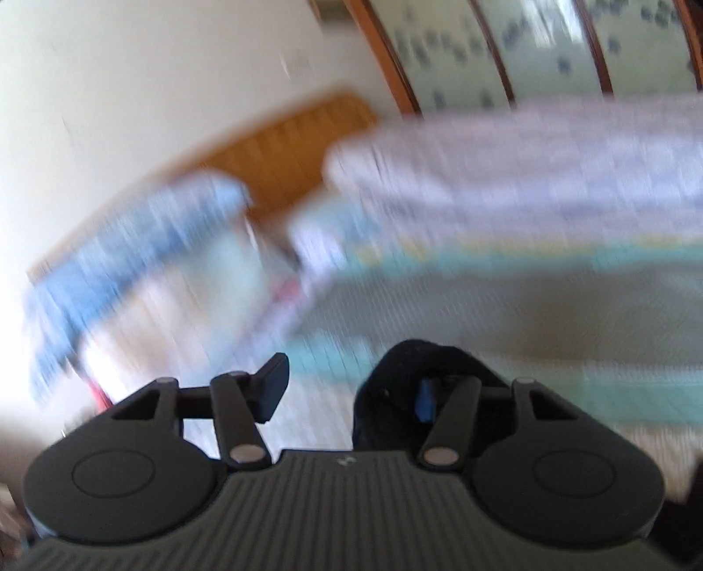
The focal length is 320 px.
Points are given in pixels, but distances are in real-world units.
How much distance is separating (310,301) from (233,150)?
71.1cm

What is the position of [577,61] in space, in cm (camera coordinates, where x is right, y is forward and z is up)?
(126.5, 111.4, 119.7)

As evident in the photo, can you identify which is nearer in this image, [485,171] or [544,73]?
[485,171]

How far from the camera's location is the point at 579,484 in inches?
1.54

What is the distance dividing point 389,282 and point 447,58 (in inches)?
69.44

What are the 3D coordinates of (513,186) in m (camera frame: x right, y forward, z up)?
(0.412, 0.694, 0.233)

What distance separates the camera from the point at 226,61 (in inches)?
43.85

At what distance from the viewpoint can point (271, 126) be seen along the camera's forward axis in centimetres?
118.2

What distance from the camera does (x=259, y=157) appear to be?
1.152 m

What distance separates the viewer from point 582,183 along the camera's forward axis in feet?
1.869

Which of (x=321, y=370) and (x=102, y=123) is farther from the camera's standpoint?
(x=102, y=123)

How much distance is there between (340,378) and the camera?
511 mm

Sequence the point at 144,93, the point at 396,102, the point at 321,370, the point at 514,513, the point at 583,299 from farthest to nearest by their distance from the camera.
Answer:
the point at 396,102 > the point at 144,93 > the point at 321,370 > the point at 583,299 > the point at 514,513

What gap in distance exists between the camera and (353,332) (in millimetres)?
589

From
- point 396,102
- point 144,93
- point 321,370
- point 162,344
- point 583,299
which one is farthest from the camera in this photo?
point 396,102

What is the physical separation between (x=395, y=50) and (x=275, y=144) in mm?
1298

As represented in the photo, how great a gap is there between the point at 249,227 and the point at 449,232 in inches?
19.89

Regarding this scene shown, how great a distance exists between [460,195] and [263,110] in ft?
3.081

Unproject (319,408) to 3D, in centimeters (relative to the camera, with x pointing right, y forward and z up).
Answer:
(-3.7, 47.7, -19.3)

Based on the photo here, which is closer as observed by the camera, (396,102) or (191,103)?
(191,103)

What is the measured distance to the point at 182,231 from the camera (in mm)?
730

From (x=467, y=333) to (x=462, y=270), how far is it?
163mm

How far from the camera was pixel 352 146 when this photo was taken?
106.7 cm
